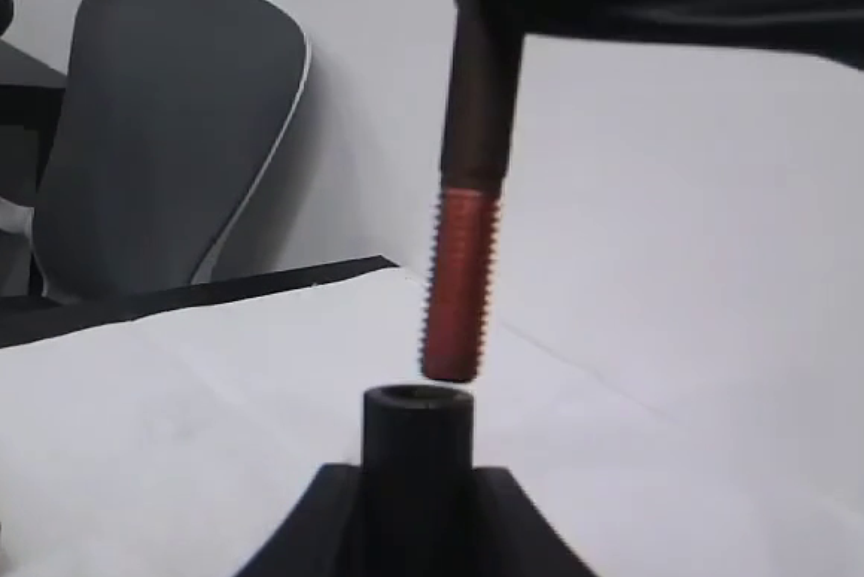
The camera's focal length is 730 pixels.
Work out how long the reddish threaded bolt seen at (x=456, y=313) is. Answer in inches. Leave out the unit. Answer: 1.0
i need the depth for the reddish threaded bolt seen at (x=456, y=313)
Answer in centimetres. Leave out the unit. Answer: 9.8
